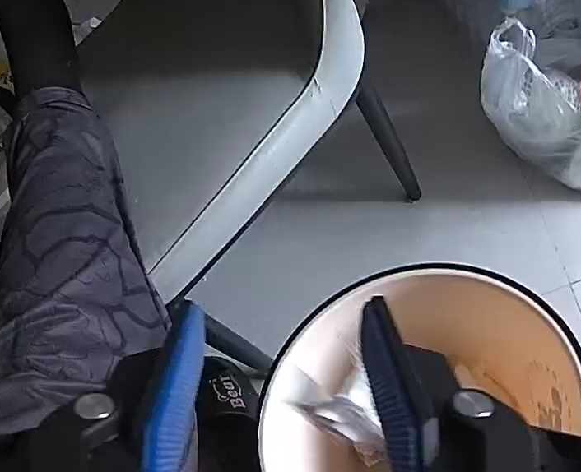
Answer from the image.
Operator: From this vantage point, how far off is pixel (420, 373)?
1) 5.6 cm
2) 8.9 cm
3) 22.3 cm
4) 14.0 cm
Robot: 2
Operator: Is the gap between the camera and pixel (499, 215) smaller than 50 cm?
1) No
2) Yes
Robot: 1
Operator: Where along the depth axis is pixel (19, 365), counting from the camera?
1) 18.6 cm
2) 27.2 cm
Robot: 2
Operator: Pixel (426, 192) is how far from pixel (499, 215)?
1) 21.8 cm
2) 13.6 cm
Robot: 2
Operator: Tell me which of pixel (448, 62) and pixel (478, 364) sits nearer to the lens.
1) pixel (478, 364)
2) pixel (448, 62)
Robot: 1
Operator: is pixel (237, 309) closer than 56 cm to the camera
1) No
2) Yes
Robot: 1
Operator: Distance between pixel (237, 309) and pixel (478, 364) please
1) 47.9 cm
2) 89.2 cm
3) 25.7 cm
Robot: 1
